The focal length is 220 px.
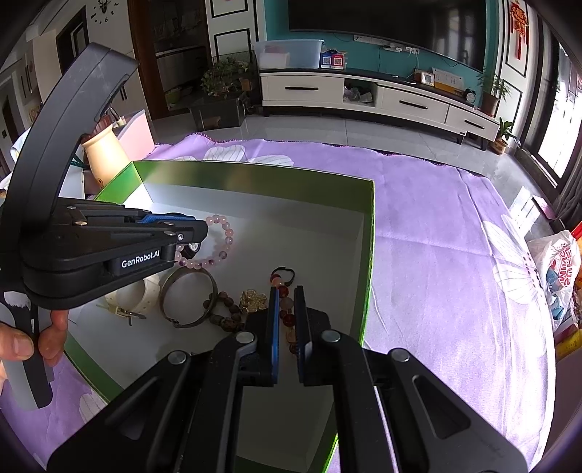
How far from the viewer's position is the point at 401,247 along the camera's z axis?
212mm

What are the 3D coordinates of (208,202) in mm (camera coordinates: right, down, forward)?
(-88, -38, 237)

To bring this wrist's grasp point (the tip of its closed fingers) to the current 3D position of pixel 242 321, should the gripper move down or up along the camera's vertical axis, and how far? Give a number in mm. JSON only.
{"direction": "down", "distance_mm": 31}

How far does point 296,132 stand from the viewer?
54.15 inches

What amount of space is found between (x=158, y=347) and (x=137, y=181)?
20.3cm

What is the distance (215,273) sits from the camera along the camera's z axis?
0.653 ft

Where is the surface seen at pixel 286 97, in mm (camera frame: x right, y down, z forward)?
(-14, -1026, 1427)

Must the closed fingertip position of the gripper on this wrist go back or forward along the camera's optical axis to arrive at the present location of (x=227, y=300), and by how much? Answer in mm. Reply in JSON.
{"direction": "forward", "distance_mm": 49}

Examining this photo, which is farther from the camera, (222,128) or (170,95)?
(170,95)

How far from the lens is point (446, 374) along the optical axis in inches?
4.88

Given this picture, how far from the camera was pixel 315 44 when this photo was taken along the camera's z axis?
3.500 ft

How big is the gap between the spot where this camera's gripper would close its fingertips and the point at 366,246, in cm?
5.8

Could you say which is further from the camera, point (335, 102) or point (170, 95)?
point (170, 95)

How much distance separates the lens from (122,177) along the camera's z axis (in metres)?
0.208

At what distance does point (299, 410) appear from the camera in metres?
0.121

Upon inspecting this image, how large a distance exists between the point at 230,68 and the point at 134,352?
188.4 centimetres

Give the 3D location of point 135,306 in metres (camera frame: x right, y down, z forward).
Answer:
(-0.130, 0.060, 0.153)

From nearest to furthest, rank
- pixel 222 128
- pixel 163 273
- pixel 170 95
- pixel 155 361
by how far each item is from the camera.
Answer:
1. pixel 155 361
2. pixel 163 273
3. pixel 222 128
4. pixel 170 95

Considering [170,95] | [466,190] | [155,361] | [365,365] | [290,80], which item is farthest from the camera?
[170,95]

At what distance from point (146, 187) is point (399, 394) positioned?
32.0 cm

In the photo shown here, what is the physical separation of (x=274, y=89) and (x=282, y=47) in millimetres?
345

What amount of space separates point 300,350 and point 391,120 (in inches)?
71.89

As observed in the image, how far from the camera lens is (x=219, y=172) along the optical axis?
19.9cm

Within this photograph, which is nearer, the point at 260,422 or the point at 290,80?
the point at 260,422

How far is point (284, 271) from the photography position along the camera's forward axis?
198mm

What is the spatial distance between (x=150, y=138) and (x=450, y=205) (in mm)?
561

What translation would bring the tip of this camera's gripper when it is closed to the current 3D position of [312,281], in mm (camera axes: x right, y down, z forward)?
(20, 3, 61)
